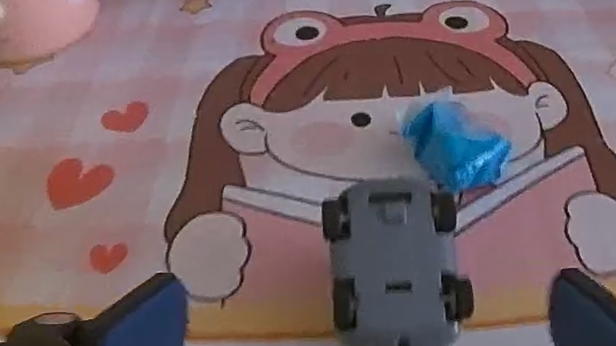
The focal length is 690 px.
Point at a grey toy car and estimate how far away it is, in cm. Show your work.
Position in the image: (402, 301)
Endpoints: (333, 276), (454, 261)
Apparent span = √((454 - 333)² + (276 - 261)²) = 122 px
Physical span ≈ 3.8 cm
Distance from the camera = focal length · physical span / apparent span = 690 · 3.8 / 122 = 21.5 cm
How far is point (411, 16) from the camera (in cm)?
40.6
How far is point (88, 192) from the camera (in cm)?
29.2
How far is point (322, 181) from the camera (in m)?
0.299
